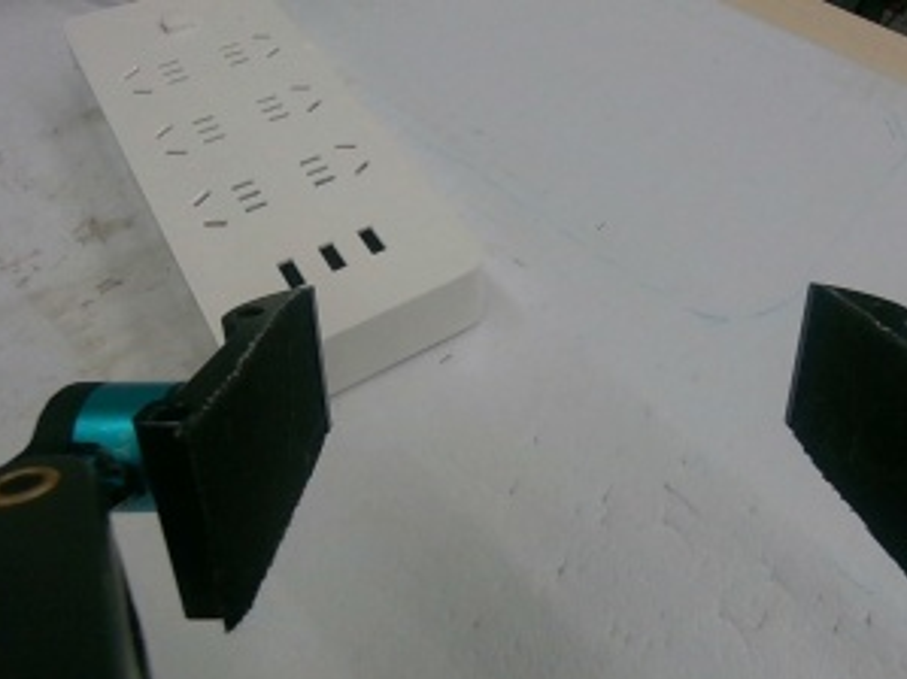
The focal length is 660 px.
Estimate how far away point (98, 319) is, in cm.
23.0
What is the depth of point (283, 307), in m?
0.098
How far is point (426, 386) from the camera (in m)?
0.220
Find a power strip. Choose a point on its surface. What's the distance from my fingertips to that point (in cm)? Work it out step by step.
Where the fingertips would meet: pixel (557, 401), depth ~ 11.2 cm
Power strip: pixel (289, 195), depth ~ 22.7 cm
Forward = object depth - fingertip depth = 22.7 - 11.2 = 11.5 cm
Right of the fingertips ~ -8.3 cm
Down from the fingertips ~ -6.4 cm
Total distance = sqrt(forward**2 + right**2 + down**2) = sqrt(11.5**2 + (-8.3)**2 + (-6.4)**2) = 15.6 cm
